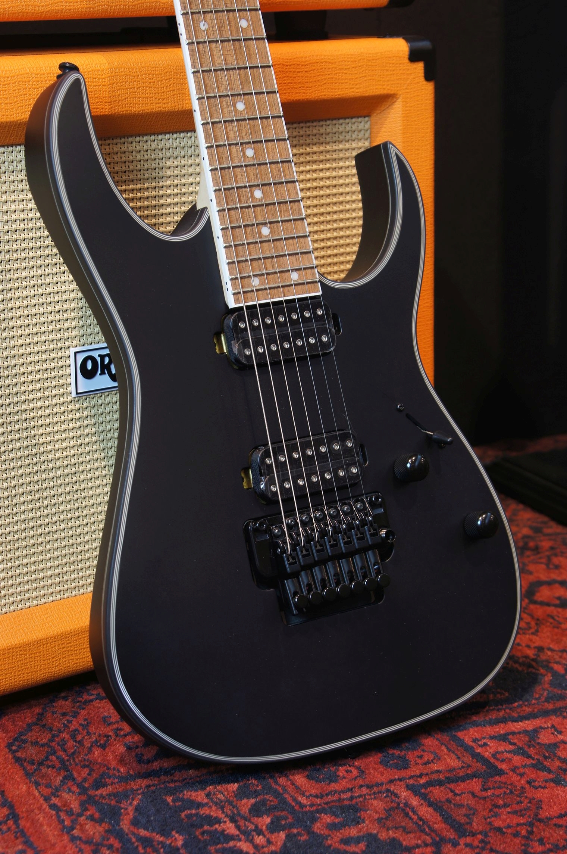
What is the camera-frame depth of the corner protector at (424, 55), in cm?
140.1
